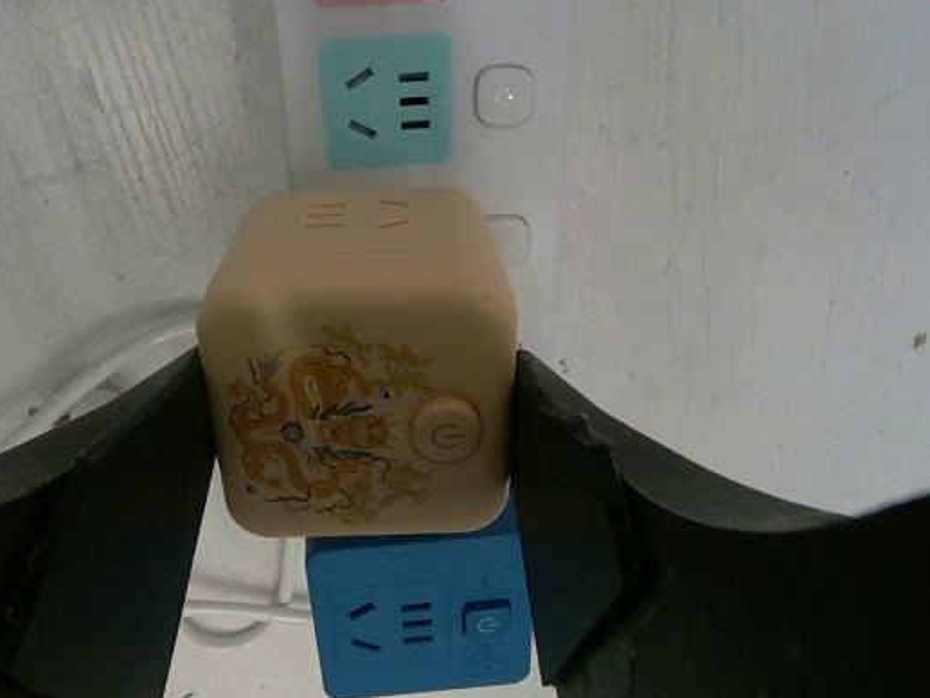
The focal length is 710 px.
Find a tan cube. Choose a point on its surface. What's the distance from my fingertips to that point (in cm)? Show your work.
Where the fingertips would meet: pixel (364, 360), depth ≈ 14.9 cm
Tan cube: pixel (360, 315), depth ≈ 12.2 cm
Forward = object depth - fingertip depth = 12.2 - 14.9 = -2.7 cm
Right of the fingertips ≈ 0.0 cm
Down from the fingertips ≈ -1.1 cm
Distance = √(forward² + right² + down²) = √((-2.7)² + 0.0² + (-1.1)²) = 2.9 cm
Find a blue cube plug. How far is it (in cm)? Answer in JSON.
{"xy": [416, 612], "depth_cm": 18.5}
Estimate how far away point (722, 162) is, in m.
0.232
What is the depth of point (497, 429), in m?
0.131
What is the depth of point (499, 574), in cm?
18.1
